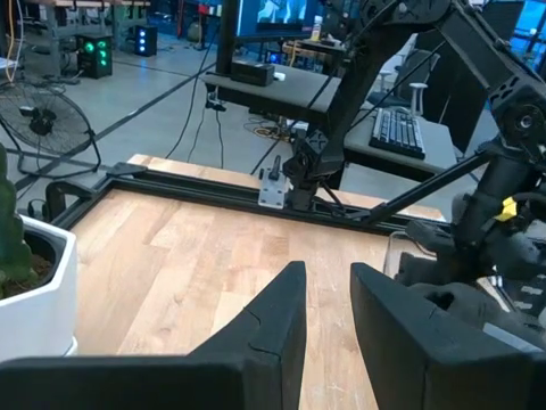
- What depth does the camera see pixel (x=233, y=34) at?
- 101.6 centimetres
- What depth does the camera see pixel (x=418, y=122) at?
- 131.7 centimetres
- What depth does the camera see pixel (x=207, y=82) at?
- 113.7 centimetres
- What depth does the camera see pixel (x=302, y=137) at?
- 69.1 centimetres
